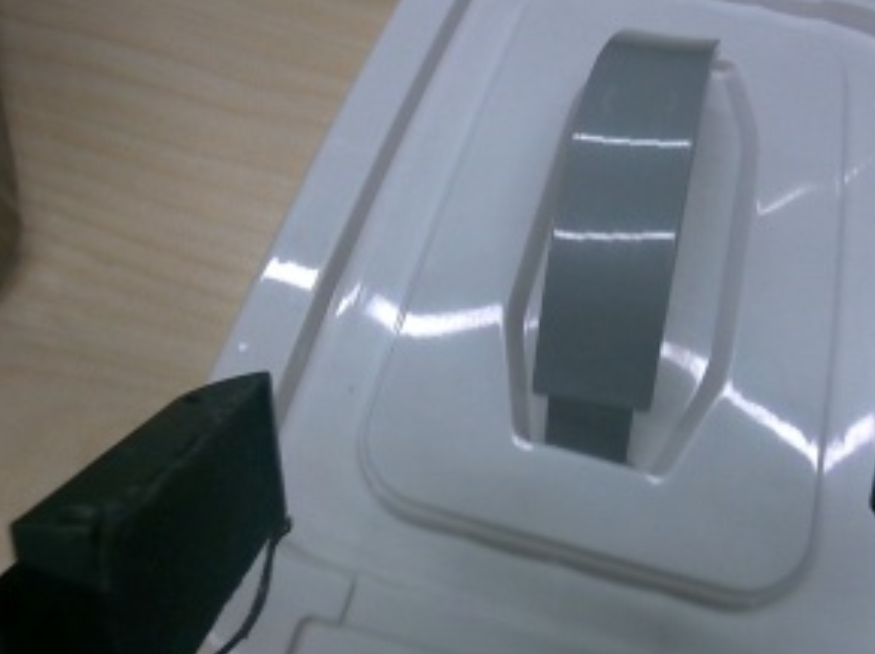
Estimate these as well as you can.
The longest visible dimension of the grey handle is 93 mm.
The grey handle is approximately 25 mm in width.
